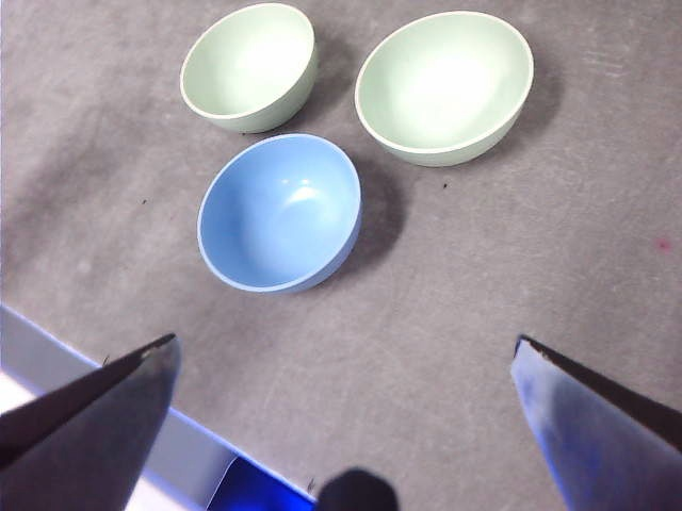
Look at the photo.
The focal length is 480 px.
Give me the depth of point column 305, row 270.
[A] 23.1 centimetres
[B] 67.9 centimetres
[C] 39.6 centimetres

C

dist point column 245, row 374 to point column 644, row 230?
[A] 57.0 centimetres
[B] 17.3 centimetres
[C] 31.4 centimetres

C

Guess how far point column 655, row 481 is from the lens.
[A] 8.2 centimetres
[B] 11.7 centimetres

A

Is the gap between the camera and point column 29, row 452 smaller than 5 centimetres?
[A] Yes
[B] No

B

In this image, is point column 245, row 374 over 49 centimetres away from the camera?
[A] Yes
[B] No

B

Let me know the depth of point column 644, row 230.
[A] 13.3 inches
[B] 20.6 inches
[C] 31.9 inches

A

